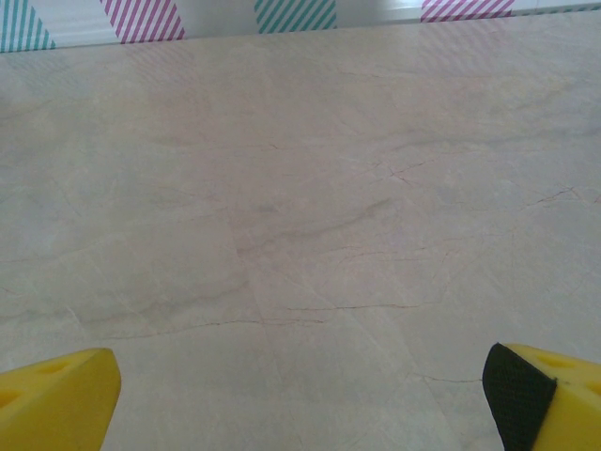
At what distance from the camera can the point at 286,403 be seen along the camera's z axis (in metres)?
0.155

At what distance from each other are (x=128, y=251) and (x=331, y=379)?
0.142 meters

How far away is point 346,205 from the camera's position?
222 millimetres

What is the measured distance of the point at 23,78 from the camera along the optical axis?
16.06 inches

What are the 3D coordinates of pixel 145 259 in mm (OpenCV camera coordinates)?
(-89, 19, 216)

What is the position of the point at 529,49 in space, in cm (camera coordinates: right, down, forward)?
(19.6, -15.0, 30.8)

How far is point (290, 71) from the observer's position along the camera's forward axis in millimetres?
335

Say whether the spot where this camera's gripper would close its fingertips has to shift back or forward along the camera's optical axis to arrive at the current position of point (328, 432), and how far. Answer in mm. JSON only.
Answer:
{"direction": "forward", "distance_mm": 53}

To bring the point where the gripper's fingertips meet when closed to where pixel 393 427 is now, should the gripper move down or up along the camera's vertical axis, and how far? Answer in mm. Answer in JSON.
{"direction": "down", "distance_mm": 44}

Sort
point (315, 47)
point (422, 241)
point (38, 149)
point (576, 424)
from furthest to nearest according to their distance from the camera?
1. point (315, 47)
2. point (38, 149)
3. point (422, 241)
4. point (576, 424)

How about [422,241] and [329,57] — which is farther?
[329,57]

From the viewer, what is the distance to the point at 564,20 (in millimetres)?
330

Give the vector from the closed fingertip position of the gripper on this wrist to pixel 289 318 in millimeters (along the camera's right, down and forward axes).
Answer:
(-5, 9, 87)

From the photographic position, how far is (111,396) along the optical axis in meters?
0.090

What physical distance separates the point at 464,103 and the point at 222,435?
0.264m

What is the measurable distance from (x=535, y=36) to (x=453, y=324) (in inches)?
11.61

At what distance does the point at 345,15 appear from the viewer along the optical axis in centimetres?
39.0

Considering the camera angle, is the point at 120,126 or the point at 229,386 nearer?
the point at 229,386

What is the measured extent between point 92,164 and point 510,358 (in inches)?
11.76

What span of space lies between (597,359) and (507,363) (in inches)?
4.09

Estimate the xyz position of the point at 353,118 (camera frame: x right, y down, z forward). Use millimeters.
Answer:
(43, -81, 277)

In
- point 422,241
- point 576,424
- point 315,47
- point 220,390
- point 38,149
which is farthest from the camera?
point 315,47

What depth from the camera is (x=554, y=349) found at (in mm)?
155

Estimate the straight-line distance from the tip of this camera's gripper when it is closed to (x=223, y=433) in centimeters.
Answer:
8.3

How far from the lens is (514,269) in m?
0.181

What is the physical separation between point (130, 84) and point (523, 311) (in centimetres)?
37.7
